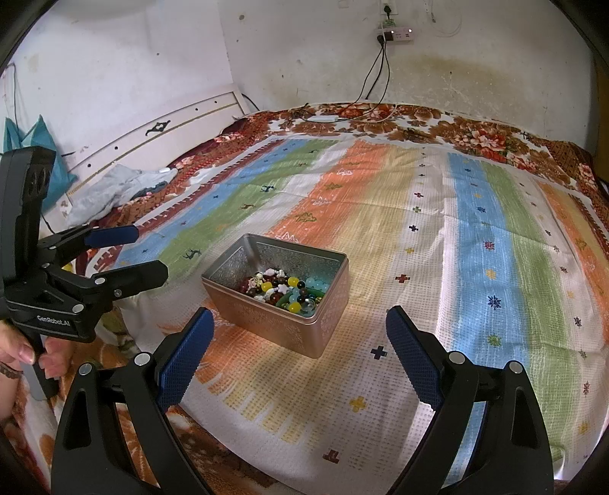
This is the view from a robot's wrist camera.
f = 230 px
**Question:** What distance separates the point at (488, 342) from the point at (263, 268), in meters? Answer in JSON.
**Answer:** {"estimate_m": 0.312}

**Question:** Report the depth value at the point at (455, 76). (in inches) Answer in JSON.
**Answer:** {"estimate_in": 25.7}

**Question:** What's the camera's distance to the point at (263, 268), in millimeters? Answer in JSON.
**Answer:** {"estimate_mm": 329}

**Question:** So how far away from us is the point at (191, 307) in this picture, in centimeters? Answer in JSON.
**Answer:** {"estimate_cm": 29.0}

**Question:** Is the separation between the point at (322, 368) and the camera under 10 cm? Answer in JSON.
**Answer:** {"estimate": false}

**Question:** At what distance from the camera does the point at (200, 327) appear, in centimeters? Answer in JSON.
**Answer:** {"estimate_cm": 9.2}

